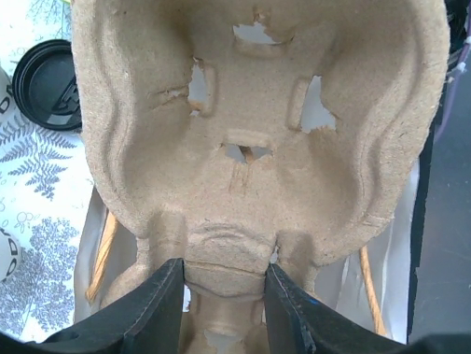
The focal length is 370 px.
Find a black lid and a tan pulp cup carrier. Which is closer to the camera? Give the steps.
Black lid: at (44, 79), depth ~ 38.2 cm
Tan pulp cup carrier: at (310, 201), depth ~ 13.9 cm
Compare the depths: 13.9 < 38.2
Closer to the camera: tan pulp cup carrier
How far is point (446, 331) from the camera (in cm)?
43.9
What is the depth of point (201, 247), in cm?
13.6
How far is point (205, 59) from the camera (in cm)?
13.8
